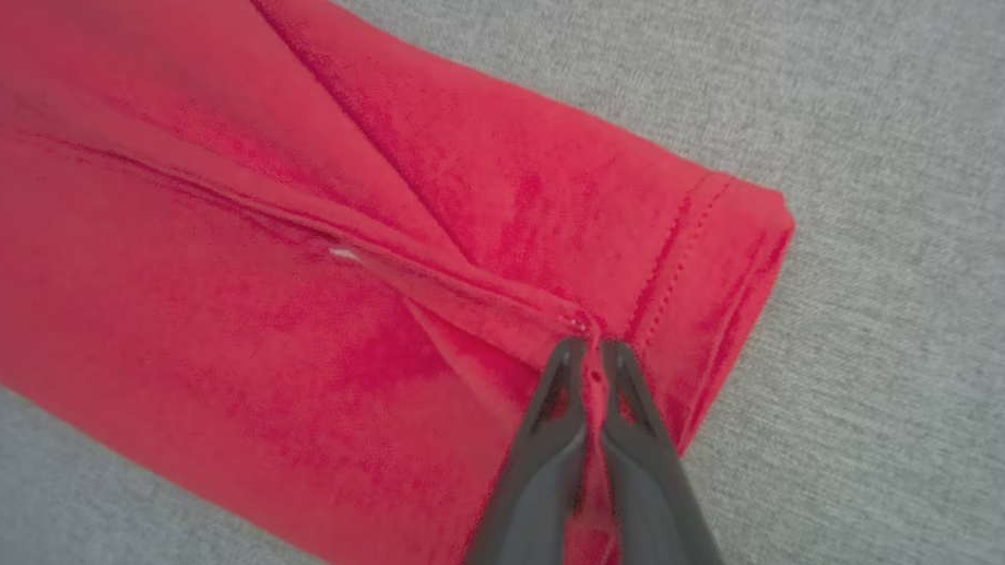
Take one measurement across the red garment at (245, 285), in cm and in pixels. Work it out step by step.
Real span ≈ 13.3 cm
Opposite edges: (160, 473), (365, 24)
Apparent span = √((365 − 160)² + (473 − 24)²) = 494 px
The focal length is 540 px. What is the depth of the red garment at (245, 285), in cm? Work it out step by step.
Depth = focal length × real span / apparent span = 540 × 13.3 / 494 = 14.5 cm
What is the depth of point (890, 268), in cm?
12.4
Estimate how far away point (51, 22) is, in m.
0.153
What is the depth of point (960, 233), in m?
0.123
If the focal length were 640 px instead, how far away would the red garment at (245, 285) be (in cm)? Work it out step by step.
Depth = focal length × real span / apparent span = 640 × 13.3 / 494 = 17.2 cm
